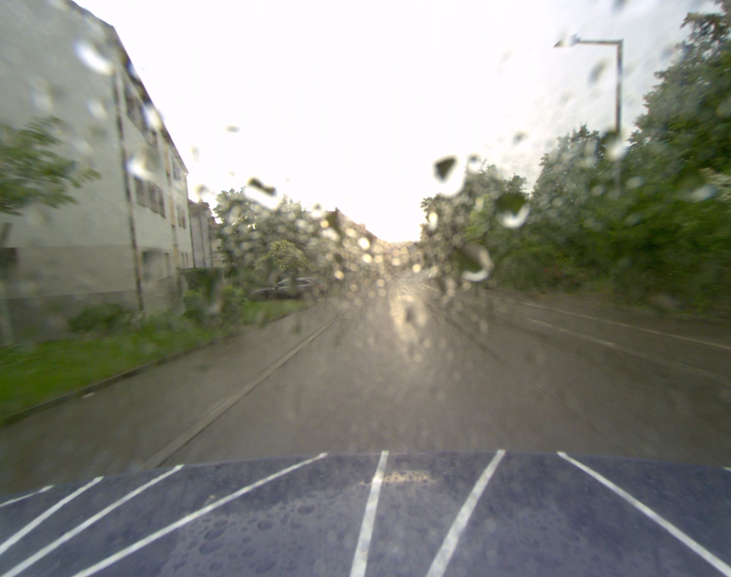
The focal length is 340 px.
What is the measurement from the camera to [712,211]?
7.49 metres

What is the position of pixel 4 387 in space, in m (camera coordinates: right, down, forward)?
(-4.78, 1.31, 4.93)

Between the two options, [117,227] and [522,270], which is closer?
[117,227]

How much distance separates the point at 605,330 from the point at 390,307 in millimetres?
10147

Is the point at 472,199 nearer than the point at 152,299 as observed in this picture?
No

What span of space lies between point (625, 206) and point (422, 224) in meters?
55.1

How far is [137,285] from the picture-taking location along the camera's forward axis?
34.8 ft

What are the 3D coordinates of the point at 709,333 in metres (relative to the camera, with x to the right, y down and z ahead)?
(7.26, 0.95, 6.81)

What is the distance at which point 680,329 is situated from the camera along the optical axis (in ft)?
25.2

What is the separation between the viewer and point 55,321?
9865 millimetres

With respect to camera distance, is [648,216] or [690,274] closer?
[690,274]

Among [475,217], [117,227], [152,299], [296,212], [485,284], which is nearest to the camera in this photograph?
[117,227]

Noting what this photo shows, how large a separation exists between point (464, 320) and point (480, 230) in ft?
61.2

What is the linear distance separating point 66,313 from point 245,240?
31.6 meters

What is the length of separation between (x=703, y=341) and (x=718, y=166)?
7650 mm

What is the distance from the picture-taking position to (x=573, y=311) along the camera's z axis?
1124cm

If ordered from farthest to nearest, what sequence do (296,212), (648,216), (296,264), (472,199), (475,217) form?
(296,212) → (472,199) → (296,264) → (475,217) → (648,216)

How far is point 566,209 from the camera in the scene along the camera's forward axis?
1909 centimetres

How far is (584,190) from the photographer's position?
1700cm

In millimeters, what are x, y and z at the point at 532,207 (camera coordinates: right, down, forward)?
(11117, -5325, 21893)

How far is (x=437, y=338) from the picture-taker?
8.54m

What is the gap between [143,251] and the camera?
39.8ft

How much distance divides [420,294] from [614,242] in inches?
670
